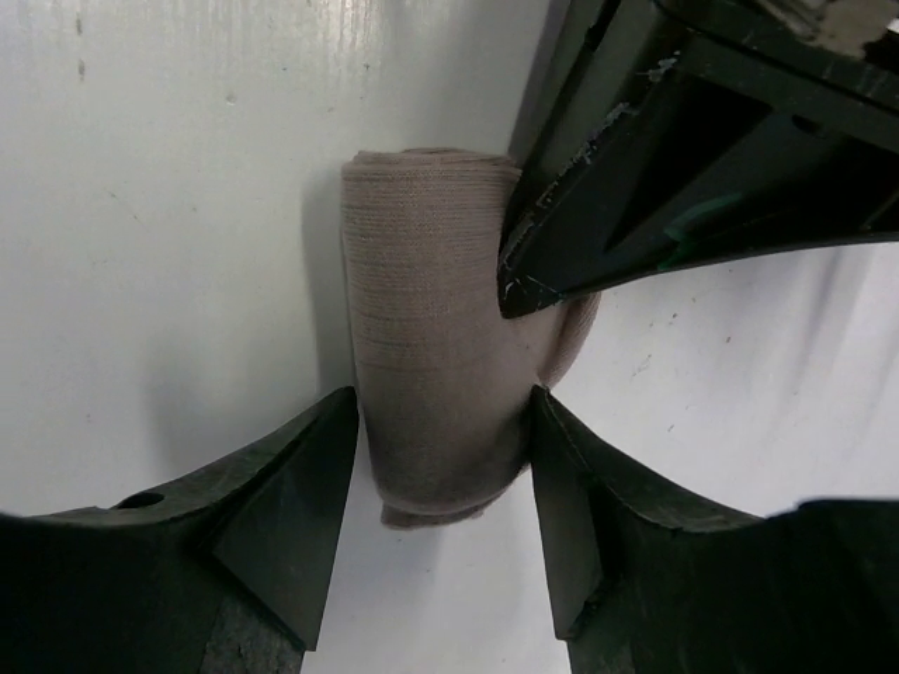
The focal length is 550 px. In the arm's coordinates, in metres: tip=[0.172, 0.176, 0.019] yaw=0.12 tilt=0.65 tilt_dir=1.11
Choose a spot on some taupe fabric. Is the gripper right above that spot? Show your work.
Taupe fabric: at (447, 371)
Spot straight below the gripper: (440, 402)
Gap right in the image ≈ -0.004 m
Gap up in the image ≈ 0.017 m
Image right, in the arm's axes = (cos(yaw), sin(yaw)) = (cos(0.12), sin(0.12)) = (0.993, 0.120)
Image up, in the arm's axes = (-sin(yaw), cos(yaw)) = (-0.120, 0.993)
Move = gap right × image right + gap up × image up = -0.004 × (0.993, 0.120) + 0.017 × (-0.120, 0.993) = (-0.006, 0.016) m
Target = tip + move = (0.172, 0.176) + (-0.006, 0.016) = (0.166, 0.192) m
Length of the move = √((-0.006)² + 0.016²) = 0.017 m
Lined up (within 0.02 m)? 0.017 < 0.02, so yes
